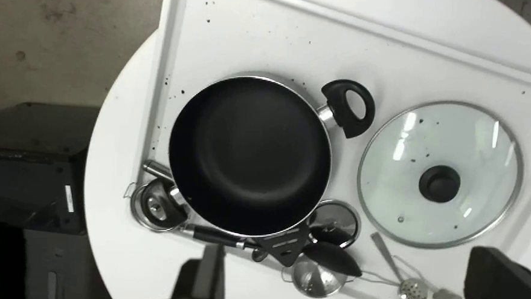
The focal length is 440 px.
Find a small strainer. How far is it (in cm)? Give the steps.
Location: (319, 280)
Opposite edges: (305, 295), (319, 264)
Apparent span = √((319 − 305)² + (295 − 264)²) = 34 px
Real span ≈ 6.5 cm
Distance from the camera = focal length × real span / apparent span = 440 × 6.5 / 34 = 84.1 cm
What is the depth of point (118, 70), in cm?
163.2
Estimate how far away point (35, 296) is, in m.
1.650
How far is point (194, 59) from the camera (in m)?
0.719
